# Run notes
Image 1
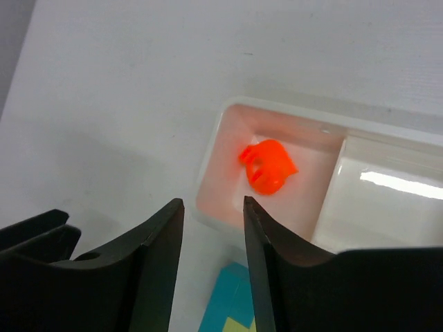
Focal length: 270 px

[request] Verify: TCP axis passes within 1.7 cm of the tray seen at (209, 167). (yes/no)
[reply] no
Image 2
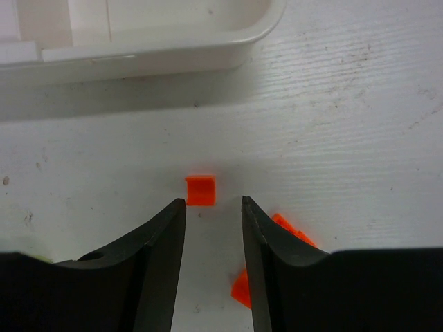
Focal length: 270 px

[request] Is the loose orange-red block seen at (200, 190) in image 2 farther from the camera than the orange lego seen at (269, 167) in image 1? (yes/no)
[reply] no
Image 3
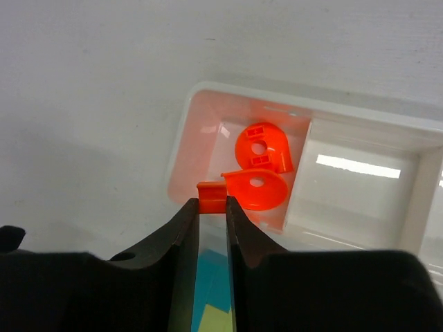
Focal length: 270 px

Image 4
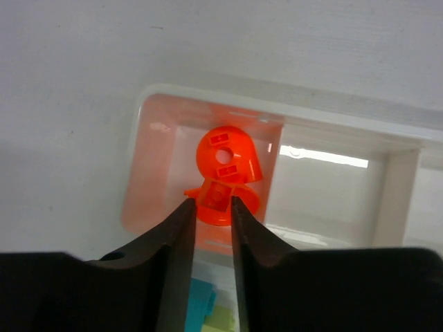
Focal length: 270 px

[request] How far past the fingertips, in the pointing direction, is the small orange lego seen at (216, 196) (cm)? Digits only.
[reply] 2.7
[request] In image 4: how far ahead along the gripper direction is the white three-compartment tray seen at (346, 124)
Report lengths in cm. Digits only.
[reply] 3.5
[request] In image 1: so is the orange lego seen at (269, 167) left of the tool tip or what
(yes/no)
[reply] no
